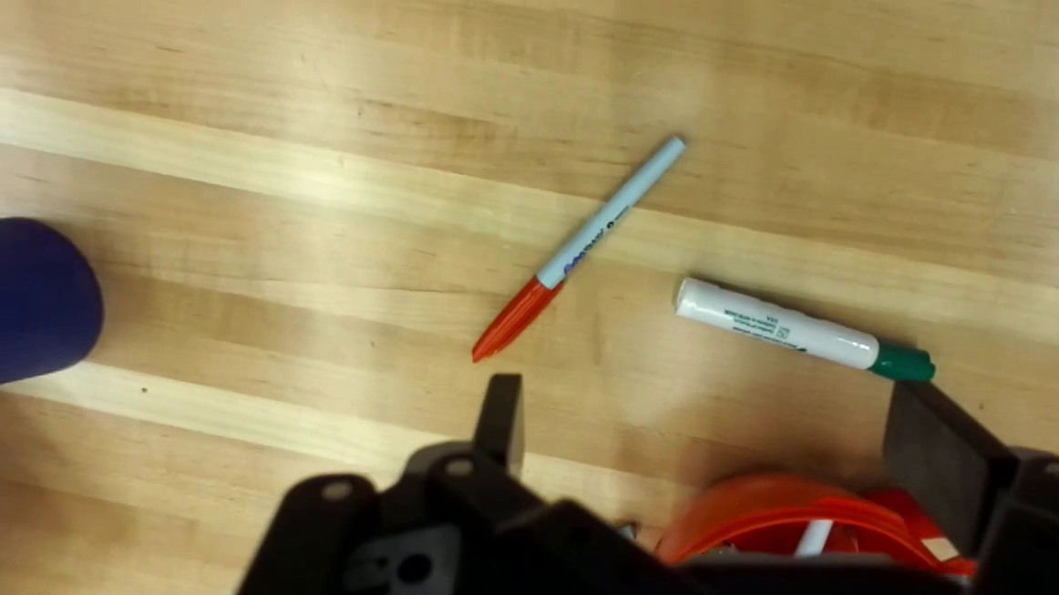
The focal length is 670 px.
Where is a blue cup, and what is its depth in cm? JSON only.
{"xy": [50, 292], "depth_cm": 30.9}
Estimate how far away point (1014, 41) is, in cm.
28.3
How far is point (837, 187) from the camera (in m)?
0.30
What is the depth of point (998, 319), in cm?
30.9
